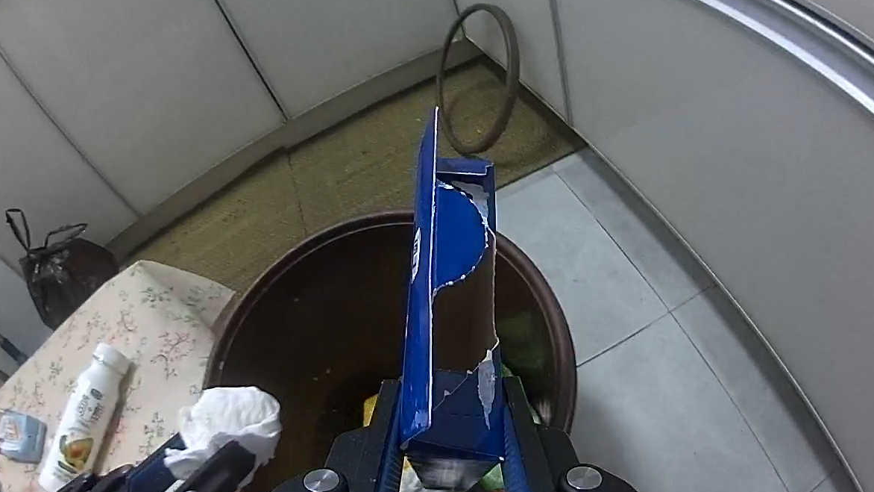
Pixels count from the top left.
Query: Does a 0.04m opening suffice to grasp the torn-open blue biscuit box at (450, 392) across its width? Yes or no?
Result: yes
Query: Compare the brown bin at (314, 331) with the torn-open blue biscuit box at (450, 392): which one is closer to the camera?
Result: the torn-open blue biscuit box
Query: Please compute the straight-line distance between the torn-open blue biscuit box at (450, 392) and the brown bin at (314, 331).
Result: 314mm
